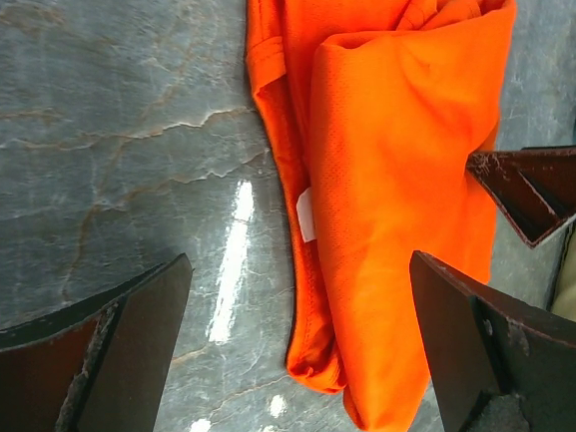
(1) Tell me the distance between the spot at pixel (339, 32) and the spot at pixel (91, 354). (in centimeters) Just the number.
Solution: 15.6
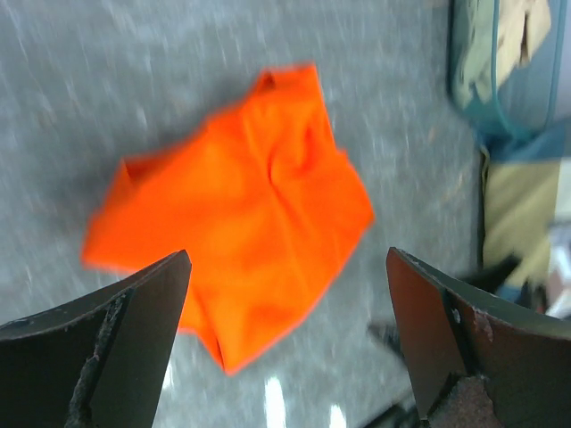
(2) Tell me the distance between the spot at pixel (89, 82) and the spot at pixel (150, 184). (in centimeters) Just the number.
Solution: 7.7
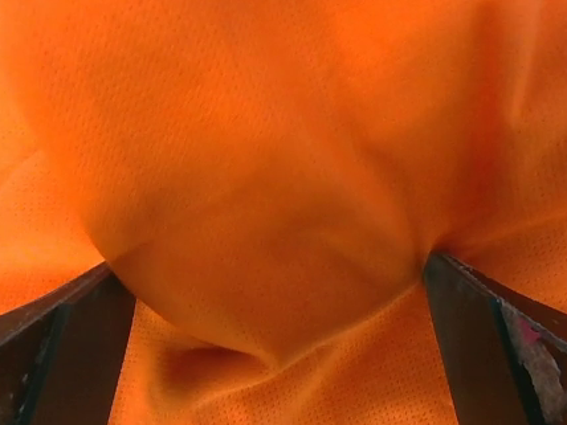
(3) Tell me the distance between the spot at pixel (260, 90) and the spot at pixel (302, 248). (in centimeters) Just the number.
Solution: 3.9
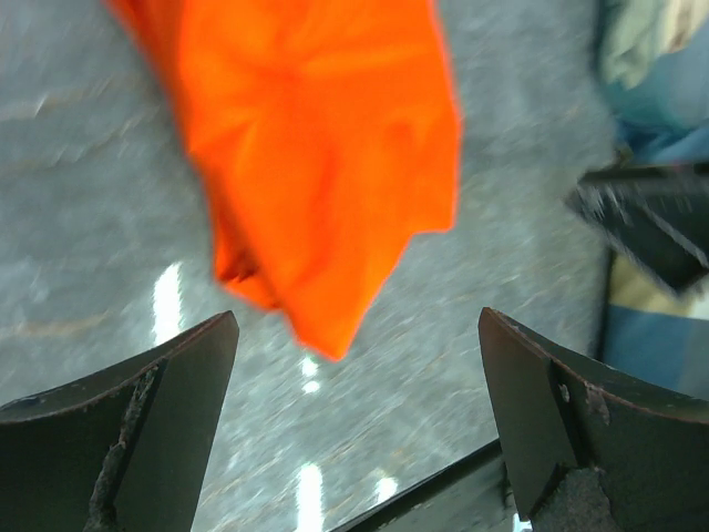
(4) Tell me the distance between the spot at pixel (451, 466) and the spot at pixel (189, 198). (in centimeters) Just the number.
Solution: 35.1
